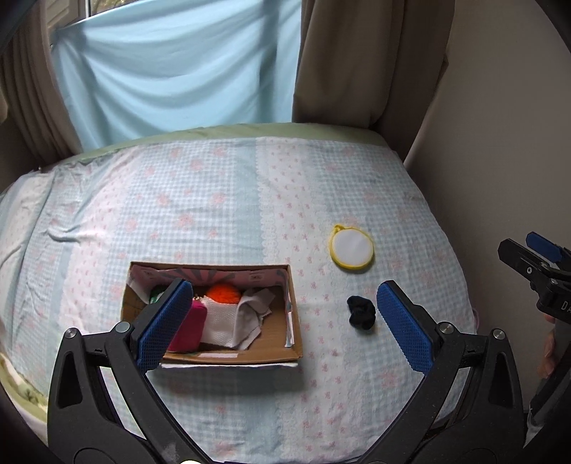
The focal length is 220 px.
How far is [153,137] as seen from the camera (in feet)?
2.36

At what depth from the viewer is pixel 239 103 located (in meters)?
0.93

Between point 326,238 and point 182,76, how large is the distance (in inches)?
35.83

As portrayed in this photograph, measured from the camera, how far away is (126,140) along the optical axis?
931 mm

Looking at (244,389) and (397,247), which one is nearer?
(244,389)

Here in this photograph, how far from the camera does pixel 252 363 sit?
0.913 feet

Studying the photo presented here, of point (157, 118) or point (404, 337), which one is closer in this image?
point (404, 337)

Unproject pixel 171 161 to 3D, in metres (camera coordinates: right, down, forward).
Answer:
(-0.380, -0.190, 0.647)

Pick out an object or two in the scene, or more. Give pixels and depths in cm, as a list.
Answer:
- cardboard box [294,335]: 31.7 cm

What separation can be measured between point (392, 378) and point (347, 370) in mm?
108

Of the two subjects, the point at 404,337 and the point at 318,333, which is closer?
the point at 404,337

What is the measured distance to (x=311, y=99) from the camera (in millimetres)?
769

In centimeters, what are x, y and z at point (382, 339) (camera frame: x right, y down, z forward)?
(20.5, 25.7, 38.5)

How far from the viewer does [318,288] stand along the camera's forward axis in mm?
456

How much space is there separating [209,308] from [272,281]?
13.6cm

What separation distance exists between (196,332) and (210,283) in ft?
0.37

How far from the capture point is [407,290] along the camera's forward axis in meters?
0.45

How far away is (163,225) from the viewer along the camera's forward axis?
512 mm
